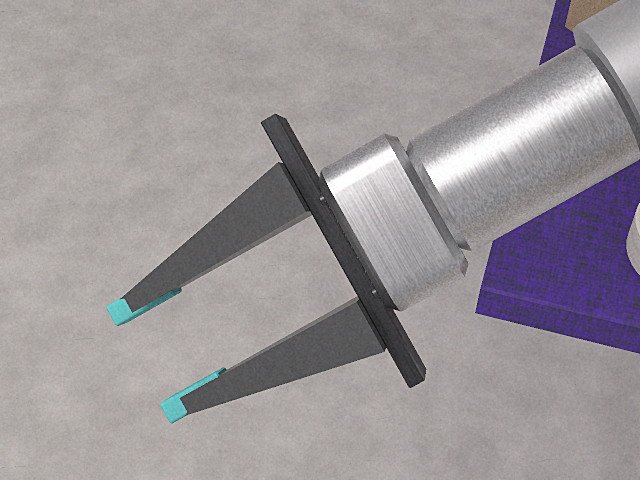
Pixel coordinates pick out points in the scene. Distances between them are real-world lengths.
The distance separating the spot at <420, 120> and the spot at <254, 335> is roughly 51cm.
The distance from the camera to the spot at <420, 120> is 190cm.
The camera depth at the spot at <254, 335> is 160cm.
